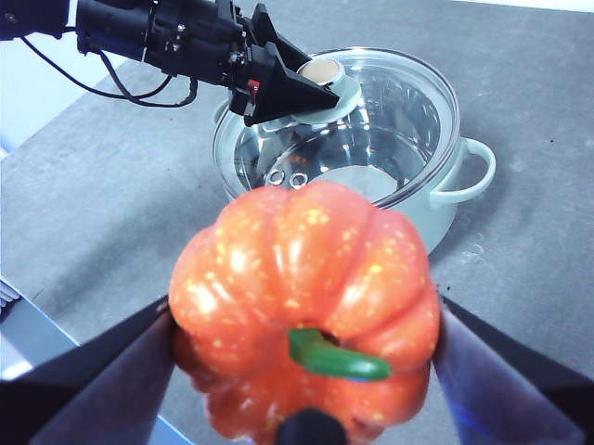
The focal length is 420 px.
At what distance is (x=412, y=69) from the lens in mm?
438

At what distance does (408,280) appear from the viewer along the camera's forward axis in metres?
0.10

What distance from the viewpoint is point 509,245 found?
44.3 centimetres

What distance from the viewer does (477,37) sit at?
67.0 centimetres

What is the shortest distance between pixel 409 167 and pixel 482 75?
236mm

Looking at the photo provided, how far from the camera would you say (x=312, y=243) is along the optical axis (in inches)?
3.63

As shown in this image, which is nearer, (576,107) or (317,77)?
(317,77)

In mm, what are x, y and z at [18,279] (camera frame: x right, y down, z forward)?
(-386, 79, 566)

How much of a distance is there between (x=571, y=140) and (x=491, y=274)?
21.6 centimetres

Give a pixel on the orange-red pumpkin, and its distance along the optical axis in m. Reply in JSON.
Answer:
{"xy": [306, 269], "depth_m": 0.090}

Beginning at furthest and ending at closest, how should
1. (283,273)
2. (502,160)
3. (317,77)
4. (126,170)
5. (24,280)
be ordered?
(126,170) → (24,280) → (502,160) → (317,77) → (283,273)

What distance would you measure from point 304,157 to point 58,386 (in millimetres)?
479

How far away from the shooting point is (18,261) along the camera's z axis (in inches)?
23.07

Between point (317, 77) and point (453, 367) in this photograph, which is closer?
point (453, 367)

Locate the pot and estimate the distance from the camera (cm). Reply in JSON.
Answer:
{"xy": [445, 209], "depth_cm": 39.1}

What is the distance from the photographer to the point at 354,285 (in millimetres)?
93

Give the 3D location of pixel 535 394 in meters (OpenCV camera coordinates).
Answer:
(0.032, 0.024, 0.058)

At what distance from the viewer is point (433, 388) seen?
1.169ft

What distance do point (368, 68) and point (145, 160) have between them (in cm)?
38.8

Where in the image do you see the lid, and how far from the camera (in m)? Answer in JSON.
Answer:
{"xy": [390, 121], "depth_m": 0.488}
